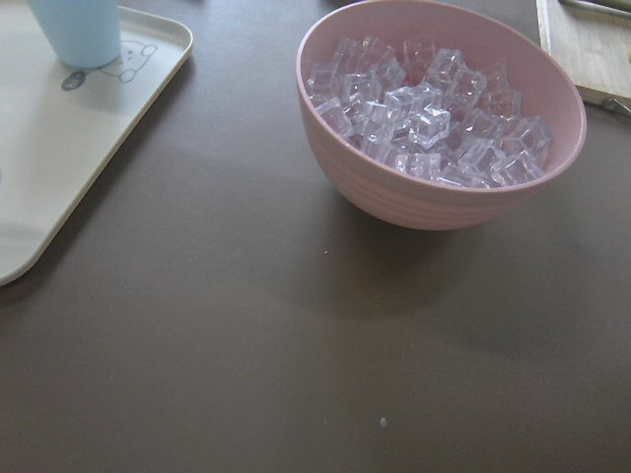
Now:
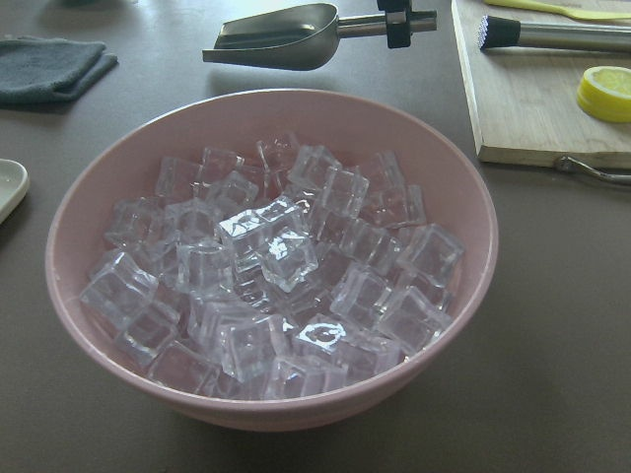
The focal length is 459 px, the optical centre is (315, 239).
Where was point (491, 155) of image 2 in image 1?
hidden
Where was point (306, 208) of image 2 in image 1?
[440, 94]
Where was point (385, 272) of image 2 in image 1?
[493, 146]
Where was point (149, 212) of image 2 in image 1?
[338, 75]
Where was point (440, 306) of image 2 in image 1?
[537, 166]
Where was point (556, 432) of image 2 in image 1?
[579, 270]
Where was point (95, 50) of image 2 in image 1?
out of view
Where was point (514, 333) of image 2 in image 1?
[558, 210]
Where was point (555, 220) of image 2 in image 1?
[596, 143]
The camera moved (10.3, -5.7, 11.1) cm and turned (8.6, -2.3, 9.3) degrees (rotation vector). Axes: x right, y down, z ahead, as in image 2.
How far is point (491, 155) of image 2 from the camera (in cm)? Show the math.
Same point in image 1: hidden, so can't triangulate
Depth by eye ≈ 37.3 cm
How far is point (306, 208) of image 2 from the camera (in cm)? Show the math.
Same point in image 1: (440, 94)
Lens distortion: small
With the camera's turn undone = (440, 94) rotated by (-8.6, 2.3, -9.3) degrees = (436, 146)
Parallax in x = 436 - 306 = 130 px
Pixels from centre = 436 - 315 = 121 px
Depth = (focal length · move right - pixels from centre · move ahead) / parallax = (459 · 10.3 - 121 · 11.1) / 130 = (4727.7 - 1343.1) / 130 = 3384.6 / 130 = 26.0 cm
